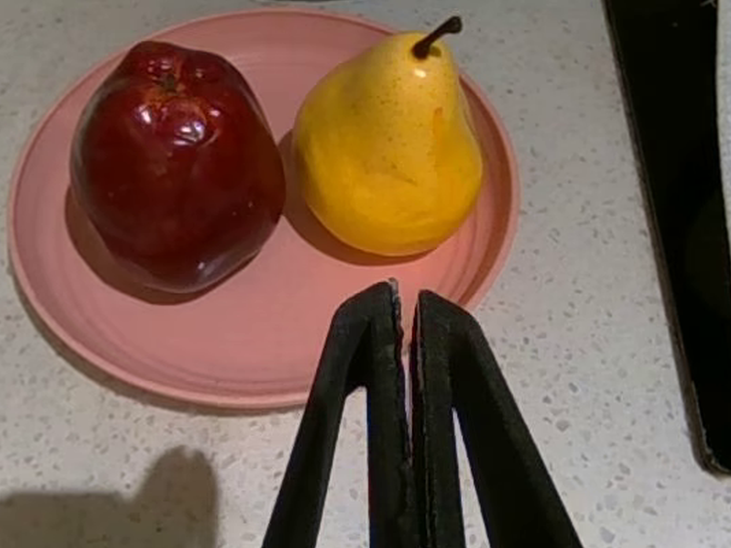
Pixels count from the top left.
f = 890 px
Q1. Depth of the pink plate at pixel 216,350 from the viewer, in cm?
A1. 33.2 cm

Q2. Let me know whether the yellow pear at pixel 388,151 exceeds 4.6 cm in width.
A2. Yes

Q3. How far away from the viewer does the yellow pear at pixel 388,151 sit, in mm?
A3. 315 mm

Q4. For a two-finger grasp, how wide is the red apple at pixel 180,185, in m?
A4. 0.068 m

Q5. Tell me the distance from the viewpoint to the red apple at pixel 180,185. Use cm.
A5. 28.5 cm

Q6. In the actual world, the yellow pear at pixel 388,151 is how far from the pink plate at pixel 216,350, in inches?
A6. 3.7 in

